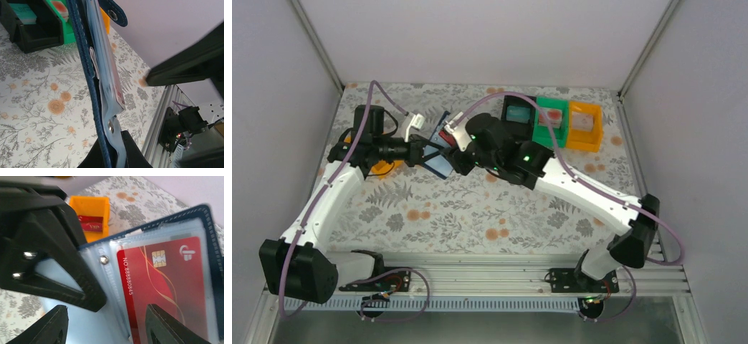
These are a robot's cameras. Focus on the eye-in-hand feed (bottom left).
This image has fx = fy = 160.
- How far ahead, along the approach direction, is the red card @ <169, 289> from the gripper fingers?
- The red card @ <169, 289> lies ahead of the gripper tips, along the gripper axis, by 20 mm.
- Compute the lateral displacement of the red card @ <169, 289> from the center of the fingertips.
- The off-center distance of the red card @ <169, 289> from the gripper centerline is 43 mm right.
